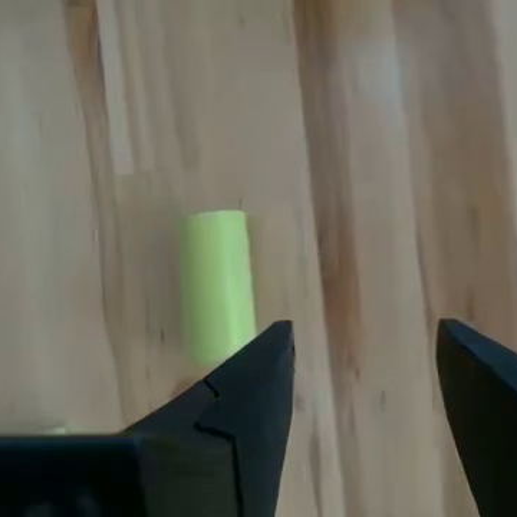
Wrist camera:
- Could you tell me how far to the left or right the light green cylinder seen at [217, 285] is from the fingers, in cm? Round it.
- 5cm left.
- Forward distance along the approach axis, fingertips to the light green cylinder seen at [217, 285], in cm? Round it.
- Approximately 7cm.
